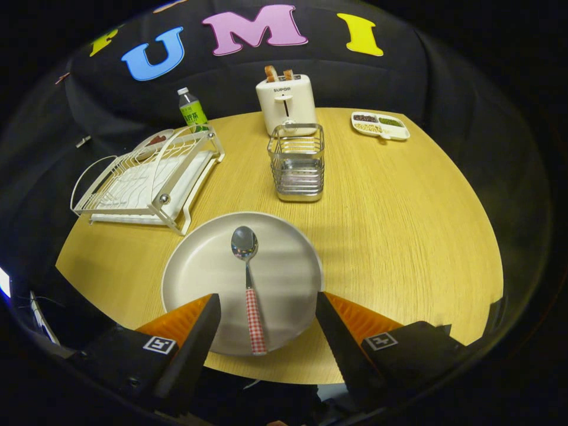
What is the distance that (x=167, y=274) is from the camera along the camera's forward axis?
0.696ft

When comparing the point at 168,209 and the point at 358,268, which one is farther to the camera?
the point at 168,209

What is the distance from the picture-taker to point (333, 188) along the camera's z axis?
30.3 cm

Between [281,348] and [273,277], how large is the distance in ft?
0.33

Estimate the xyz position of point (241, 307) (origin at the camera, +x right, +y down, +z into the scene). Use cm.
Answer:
(-4.8, 12.8, 20.0)

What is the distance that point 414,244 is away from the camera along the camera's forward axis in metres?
0.22

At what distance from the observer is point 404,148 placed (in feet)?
1.18

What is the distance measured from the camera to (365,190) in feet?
0.95

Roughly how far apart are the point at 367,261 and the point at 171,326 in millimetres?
215

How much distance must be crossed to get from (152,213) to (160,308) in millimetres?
165

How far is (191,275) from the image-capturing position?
0.23m

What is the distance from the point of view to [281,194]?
28.6cm

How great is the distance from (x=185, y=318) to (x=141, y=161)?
667 mm

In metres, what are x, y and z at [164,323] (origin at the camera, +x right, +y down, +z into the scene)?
(-0.069, 0.075, 0.080)

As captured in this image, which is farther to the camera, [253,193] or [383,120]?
[383,120]

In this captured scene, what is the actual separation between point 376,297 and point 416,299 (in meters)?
0.06

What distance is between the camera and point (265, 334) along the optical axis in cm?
17.2

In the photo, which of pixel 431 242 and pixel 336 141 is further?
pixel 336 141

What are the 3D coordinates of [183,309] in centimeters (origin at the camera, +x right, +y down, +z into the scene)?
(-6.8, 7.6, 10.3)

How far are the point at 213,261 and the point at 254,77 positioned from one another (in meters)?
0.71

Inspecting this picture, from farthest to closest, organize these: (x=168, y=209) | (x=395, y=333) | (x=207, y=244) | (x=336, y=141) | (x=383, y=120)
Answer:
1. (x=383, y=120)
2. (x=336, y=141)
3. (x=168, y=209)
4. (x=207, y=244)
5. (x=395, y=333)

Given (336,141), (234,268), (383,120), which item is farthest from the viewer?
(383,120)

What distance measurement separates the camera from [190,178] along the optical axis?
0.36 meters
